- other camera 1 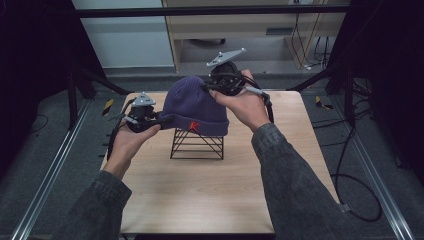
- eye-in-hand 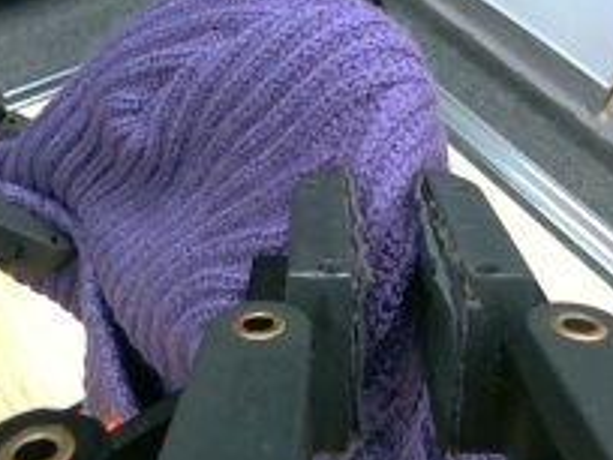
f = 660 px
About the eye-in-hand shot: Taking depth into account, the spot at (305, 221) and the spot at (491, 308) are 1 in apart.
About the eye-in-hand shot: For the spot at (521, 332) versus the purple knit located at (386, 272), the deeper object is the purple knit located at (386, 272).
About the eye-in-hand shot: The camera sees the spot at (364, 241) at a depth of 4 in.
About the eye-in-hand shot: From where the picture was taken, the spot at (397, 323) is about 4 in away.
